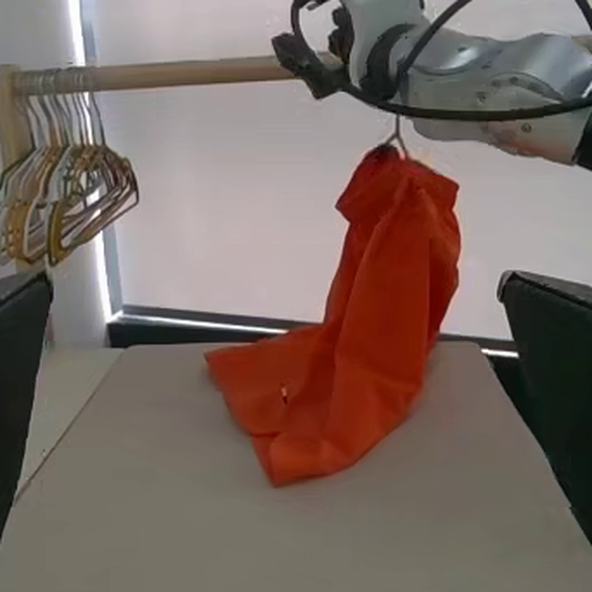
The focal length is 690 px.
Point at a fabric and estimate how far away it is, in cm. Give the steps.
Pixel: (317, 395)
Endpoints: (256, 449), (454, 200)
Apparent size = √((454 - 256)² + (449 - 200)²) = 318 px
Actual size ≈ 28.3 cm
Distance = focal length × actual size / apparent size = 690 × 28.3 / 318 = 61.4 cm
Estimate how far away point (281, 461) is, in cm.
52.5
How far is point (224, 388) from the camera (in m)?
0.662
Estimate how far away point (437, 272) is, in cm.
62.0
